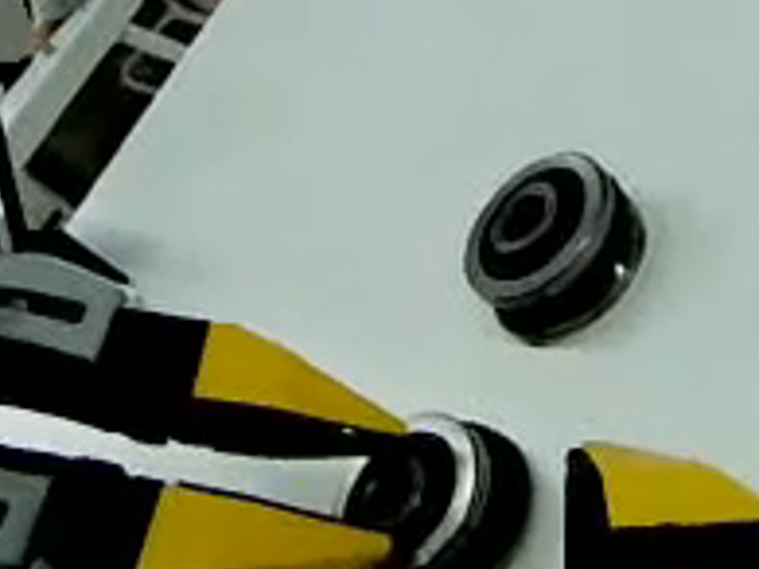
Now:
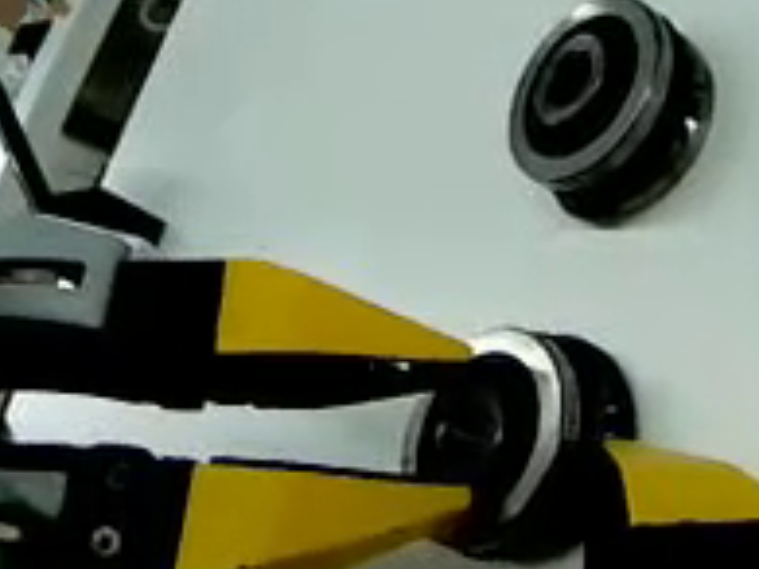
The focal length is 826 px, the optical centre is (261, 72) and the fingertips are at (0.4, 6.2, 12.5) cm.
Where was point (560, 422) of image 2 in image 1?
[471, 497]
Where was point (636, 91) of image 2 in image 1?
[577, 237]
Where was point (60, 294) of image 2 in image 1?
[61, 326]
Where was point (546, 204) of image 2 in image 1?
[487, 317]
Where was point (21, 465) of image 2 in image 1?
[15, 466]
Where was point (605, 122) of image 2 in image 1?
[547, 258]
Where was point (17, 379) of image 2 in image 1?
[6, 394]
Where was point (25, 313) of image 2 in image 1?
[28, 338]
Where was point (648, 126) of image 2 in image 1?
[582, 267]
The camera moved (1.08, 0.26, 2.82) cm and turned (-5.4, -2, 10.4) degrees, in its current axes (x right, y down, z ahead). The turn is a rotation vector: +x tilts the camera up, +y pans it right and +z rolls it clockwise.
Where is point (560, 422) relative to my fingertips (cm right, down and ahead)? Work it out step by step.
In image 1: (471, 497)
Lens distortion: too large to triangulate
Depth ≈ 11.8 cm
Right of the camera ≈ 4.8 cm
Down from the camera ≈ 5.6 cm
From the fingertips = (right, down, depth) - fingertips = (4.8, 5.6, 11.8) - (0.4, 6.2, 12.5) = (4.4, -0.6, -0.7) cm
Would the fingertips close on that exact spot? maybe
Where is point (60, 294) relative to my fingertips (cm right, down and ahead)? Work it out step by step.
In image 1: (61, 326)
Lens distortion: large, but it mostly cancels out here
Without the rotation = (61, 326) rotated by (5.4, 2, -10.4) degrees = (136, 270)
Disparity in x = 136 - 60 = 76 px
Pixels from centre = 136 - 261 = -125 px
Depth = (focal length × move right - pixels from centre × move ahead) / disparity = (826 × 1.08 - (-125) × 2.82) / 76 = (892.08 - (-352.5)) / 76 = 1244.58 / 76 = 16.4 cm
Right of the camera ≈ -4.2 cm
Down from the camera ≈ 4.6 cm
From the fingertips = (right, down, depth) - fingertips = (-4.2, 4.6, 16.4) - (0.4, 6.2, 12.5) = (-4.6, -1.6, 3.9) cm
Would the fingertips close on that exact spot? no
